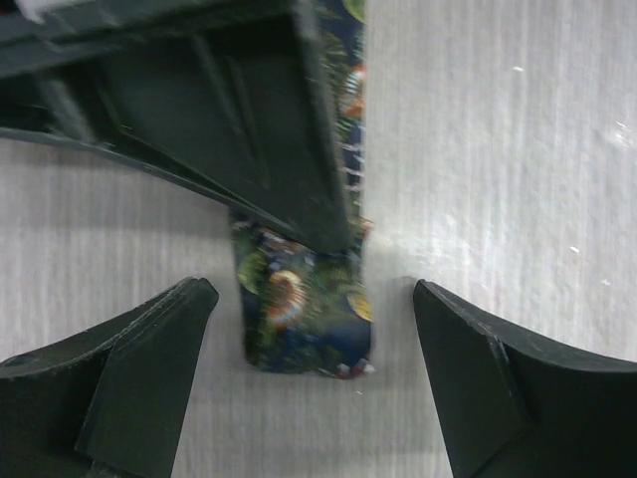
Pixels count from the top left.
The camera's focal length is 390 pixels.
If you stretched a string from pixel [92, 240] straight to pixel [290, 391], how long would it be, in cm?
9.8
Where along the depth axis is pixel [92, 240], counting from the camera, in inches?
6.0
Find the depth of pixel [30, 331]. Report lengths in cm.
15.2
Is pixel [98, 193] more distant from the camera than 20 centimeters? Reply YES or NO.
NO
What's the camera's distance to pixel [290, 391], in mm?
155
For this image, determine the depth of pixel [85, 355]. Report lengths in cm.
7.6
